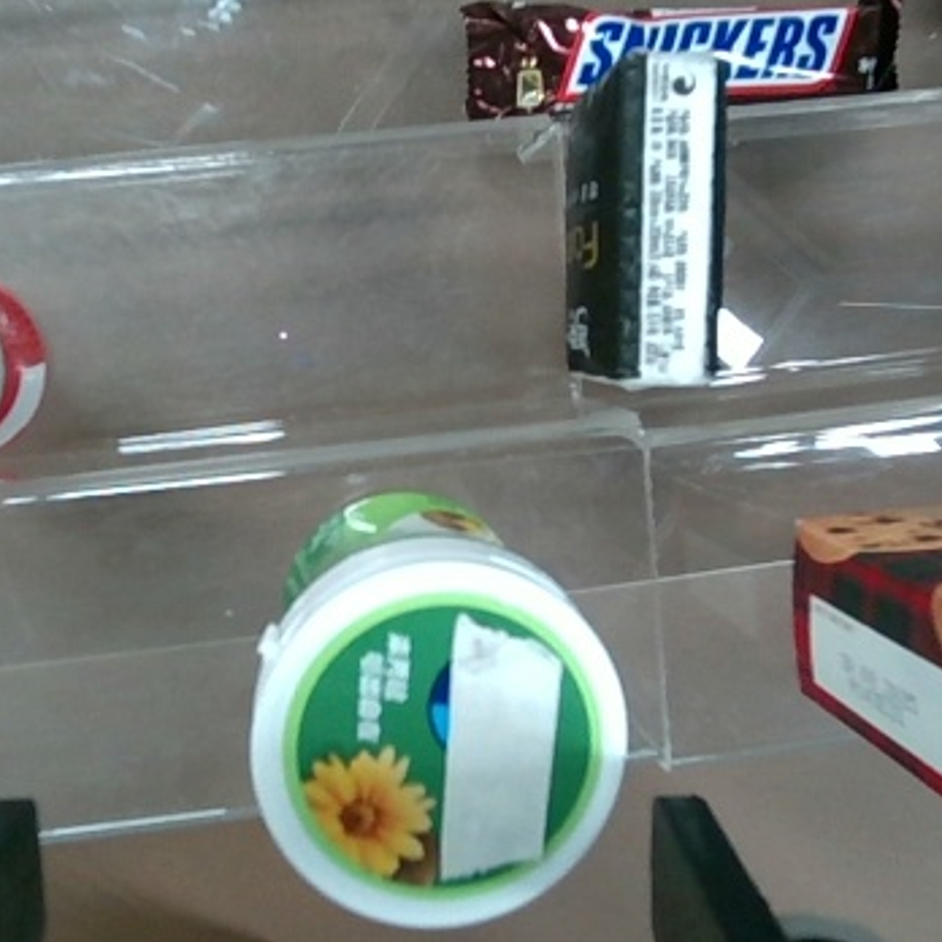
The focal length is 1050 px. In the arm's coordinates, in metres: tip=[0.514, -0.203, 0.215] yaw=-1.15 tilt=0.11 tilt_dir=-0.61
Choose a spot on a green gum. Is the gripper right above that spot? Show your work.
Green gum: pixel (437, 721)
Spot straight below the gripper: (350, 811)
Error right in the picture ≈ 0.012 m
Error up in the picture ≈ 0.015 m
Picture right, in the arm's axes = (cos(yaw), sin(yaw)) = (cos(-1.15), sin(-1.15)) = (0.408, -0.913)
Picture up, in the arm's axes = (-sin(yaw), cos(yaw)) = (0.913, 0.408)
Move = error right · picture right + error up · picture up = 0.012 · (0.408, -0.913) + 0.015 · (0.913, 0.408) = (0.019, -0.005) m
Target = tip + move = (0.514, -0.203) + (0.019, -0.005) = (0.533, -0.208) m
Distance to move = √(0.019² + (-0.005)²) = 0.01965 m
Lined up (within 0.02 m)? 0.01965 < 0.02, so yes
